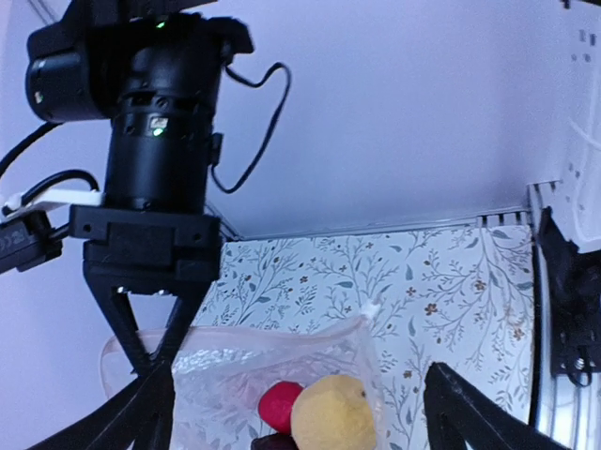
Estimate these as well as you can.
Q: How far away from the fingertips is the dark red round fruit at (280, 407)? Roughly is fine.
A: roughly 28 cm
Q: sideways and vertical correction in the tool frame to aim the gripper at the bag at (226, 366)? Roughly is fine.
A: left by 4 cm, down by 7 cm
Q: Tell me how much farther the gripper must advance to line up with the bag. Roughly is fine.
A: roughly 6 cm
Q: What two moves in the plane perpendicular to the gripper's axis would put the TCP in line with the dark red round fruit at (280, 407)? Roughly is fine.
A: left by 2 cm, down by 24 cm
